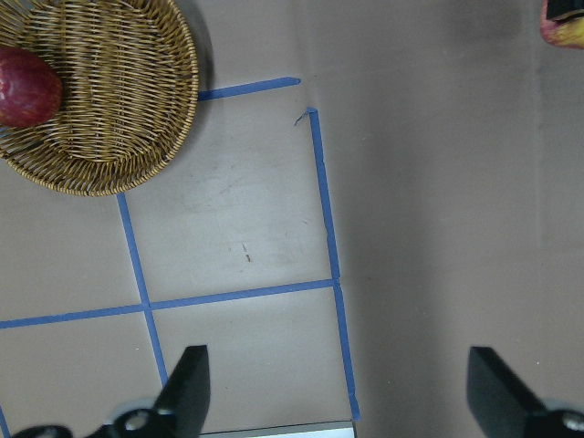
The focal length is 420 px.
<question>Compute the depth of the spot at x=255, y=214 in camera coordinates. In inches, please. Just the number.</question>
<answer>19.4</answer>
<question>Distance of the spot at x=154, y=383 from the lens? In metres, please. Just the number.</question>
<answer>0.543</answer>
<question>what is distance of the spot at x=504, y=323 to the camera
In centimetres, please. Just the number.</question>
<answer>50.8</answer>
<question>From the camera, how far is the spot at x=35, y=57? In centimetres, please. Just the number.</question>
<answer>43.1</answer>
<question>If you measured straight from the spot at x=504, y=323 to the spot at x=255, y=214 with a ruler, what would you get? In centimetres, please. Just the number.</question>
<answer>32.5</answer>
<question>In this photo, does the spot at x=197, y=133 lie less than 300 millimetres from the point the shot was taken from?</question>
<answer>No</answer>
